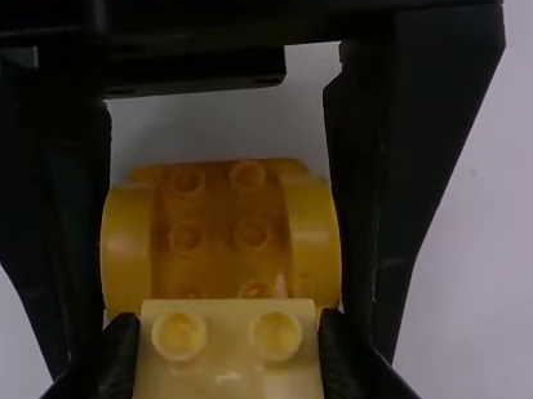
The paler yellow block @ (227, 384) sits 1.0 cm from the gripper's fingertips.
